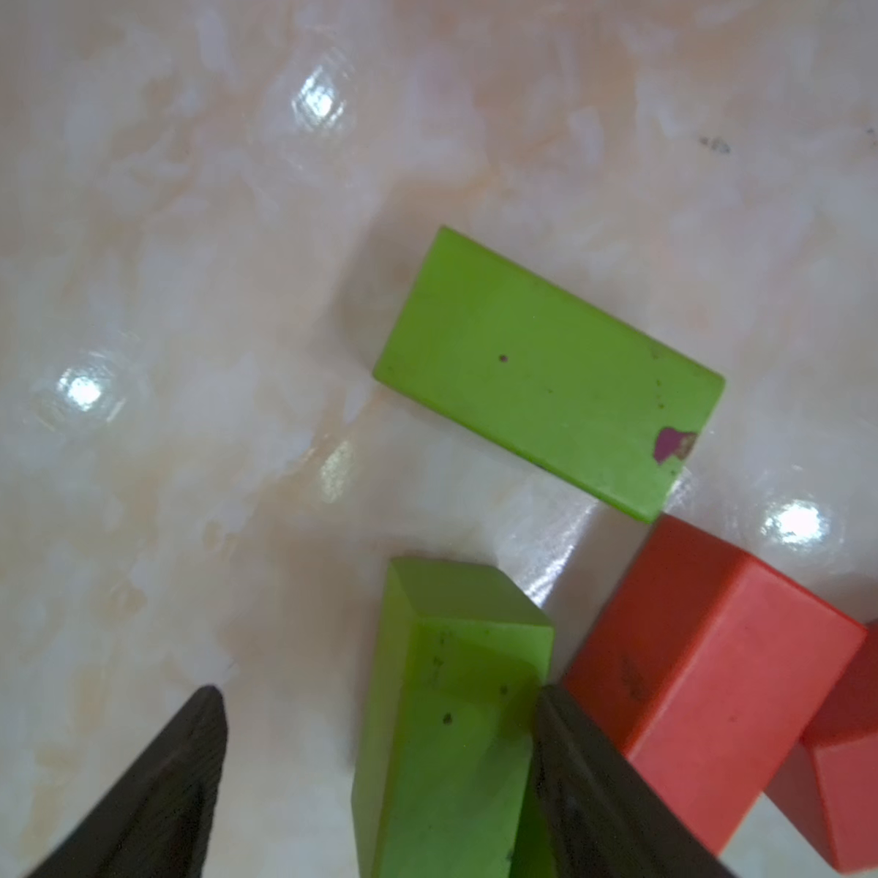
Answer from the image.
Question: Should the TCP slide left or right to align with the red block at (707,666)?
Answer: right

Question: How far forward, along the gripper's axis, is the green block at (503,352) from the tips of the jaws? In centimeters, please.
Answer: 2.5 cm

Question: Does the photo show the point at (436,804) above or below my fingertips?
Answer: below

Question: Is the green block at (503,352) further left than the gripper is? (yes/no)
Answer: no

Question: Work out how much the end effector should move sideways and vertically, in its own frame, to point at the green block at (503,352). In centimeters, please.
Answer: right 2.2 cm / up 5.9 cm

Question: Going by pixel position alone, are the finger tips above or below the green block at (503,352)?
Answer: below

